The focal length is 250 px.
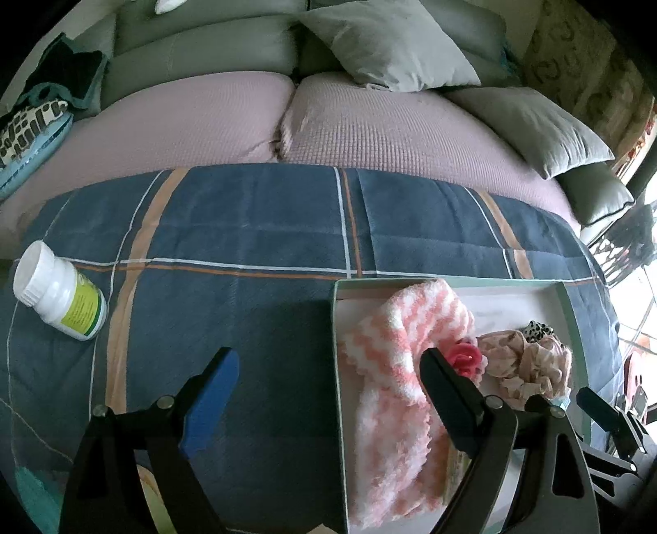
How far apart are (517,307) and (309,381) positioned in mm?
222

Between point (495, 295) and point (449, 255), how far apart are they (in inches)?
2.50

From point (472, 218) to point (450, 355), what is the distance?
0.658ft

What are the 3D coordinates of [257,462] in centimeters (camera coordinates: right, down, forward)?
(-4.7, 12.2, 13.5)

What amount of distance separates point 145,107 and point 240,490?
0.720 metres

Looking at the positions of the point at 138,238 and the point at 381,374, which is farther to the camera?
the point at 138,238

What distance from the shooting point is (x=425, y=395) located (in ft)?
0.474

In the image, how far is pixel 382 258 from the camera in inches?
8.61

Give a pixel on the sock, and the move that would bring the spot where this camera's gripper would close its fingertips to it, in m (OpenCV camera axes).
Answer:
(403, 353), offset (0.044, 0.006, 0.007)

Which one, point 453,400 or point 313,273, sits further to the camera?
point 313,273

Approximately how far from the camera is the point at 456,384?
0.077 meters

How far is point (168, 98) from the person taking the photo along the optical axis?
1.296 feet

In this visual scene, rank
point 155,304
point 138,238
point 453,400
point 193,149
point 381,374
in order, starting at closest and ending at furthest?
point 453,400
point 381,374
point 155,304
point 138,238
point 193,149

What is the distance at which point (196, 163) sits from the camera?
0.287m

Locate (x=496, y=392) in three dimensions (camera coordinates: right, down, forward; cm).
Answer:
(14.4, 9.4, 16.5)

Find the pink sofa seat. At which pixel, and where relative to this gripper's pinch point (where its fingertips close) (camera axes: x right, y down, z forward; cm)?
(369,123), offset (7.2, -30.3, 23.0)

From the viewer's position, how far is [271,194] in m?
0.244

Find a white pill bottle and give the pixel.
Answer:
(57,296)

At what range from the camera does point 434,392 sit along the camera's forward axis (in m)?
0.088

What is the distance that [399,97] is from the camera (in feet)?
1.425
